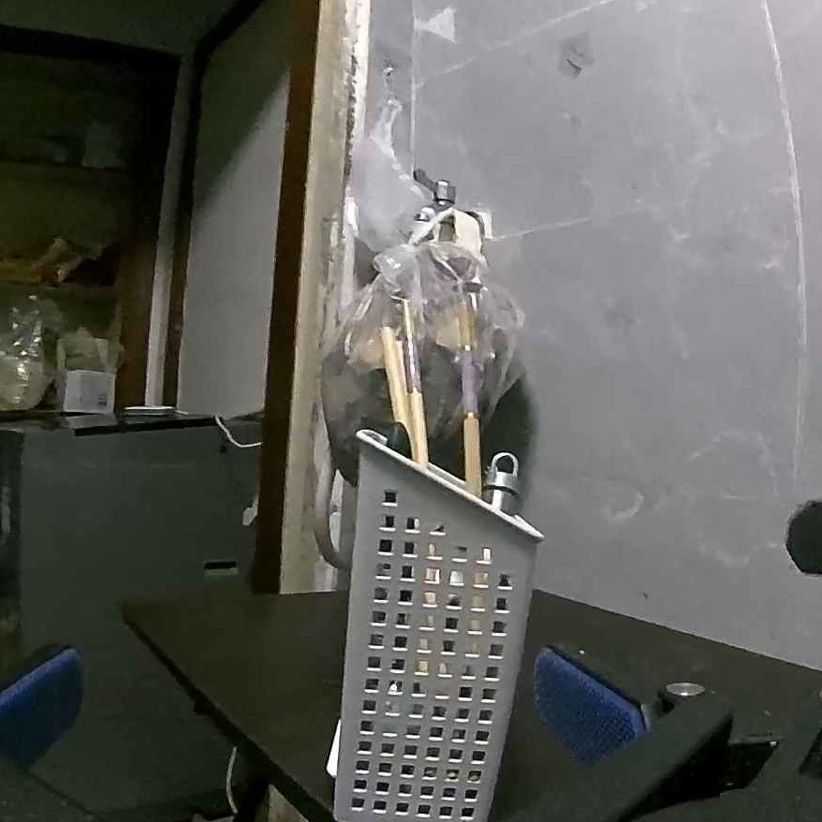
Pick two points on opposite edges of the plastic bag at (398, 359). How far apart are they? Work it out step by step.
Physical size ≈ 18.9 cm
Edge pixels: (340, 328), (491, 410)
Size in the image = √((491 - 340)² + (410 - 328)²) = 172 px
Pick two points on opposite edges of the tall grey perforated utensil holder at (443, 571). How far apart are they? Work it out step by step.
Physical size ≈ 7.3 cm
Edge pixels: (347, 628), (522, 639)
Size in the image = √((522 - 347)² + (639 - 628)²) = 175 px
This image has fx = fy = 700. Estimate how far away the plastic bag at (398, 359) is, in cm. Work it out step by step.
Depth = focal length × physical size / size in the image = 700 × 18.9 / 172 = 76.9 cm
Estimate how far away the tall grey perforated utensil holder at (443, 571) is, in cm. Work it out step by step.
Depth = focal length × physical size / size in the image = 700 × 7.3 / 175 = 29.2 cm
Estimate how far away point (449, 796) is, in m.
0.286
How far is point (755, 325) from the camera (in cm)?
56.5
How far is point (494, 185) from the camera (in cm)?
87.4
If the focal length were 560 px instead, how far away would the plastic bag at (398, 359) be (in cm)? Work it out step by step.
Depth = focal length × physical size / size in the image = 560 × 18.9 / 172 = 61.5 cm
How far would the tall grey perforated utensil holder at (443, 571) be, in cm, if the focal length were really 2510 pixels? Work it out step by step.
Depth = focal length × physical size / size in the image = 2510 × 7.3 / 175 = 104.7 cm
